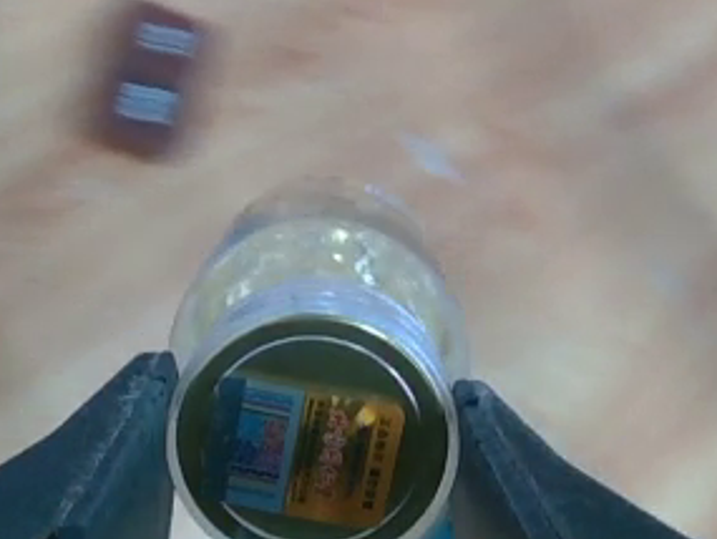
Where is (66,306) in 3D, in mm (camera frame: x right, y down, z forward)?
(-109, 14, 363)

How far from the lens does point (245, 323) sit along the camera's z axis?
12.8cm

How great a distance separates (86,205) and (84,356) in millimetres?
58

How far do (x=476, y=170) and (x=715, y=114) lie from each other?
0.554 feet

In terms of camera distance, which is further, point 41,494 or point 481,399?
point 481,399

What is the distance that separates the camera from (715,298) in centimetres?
51.7

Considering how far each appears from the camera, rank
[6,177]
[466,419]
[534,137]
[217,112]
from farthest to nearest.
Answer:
[534,137]
[217,112]
[6,177]
[466,419]

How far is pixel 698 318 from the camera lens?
0.508 metres

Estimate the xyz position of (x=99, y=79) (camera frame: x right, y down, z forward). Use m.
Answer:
(-0.097, -0.071, 0.364)

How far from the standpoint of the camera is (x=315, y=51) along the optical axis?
0.437 m

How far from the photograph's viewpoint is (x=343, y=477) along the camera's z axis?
0.132 metres

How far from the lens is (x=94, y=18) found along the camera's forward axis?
1.286 ft

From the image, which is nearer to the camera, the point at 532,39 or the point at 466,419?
the point at 466,419

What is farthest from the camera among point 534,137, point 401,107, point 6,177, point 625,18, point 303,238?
point 625,18

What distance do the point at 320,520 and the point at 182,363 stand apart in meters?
0.029

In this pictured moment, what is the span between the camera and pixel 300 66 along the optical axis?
1.417 feet

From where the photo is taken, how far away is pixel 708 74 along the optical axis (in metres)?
0.552

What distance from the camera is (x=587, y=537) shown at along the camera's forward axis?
8.5cm

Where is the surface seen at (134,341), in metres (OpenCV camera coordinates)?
(-0.085, 0.027, 0.372)

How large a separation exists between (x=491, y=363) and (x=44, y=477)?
1.186 feet

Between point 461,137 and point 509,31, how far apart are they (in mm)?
68

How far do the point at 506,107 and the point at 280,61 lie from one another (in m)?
0.119

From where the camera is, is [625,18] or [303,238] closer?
[303,238]
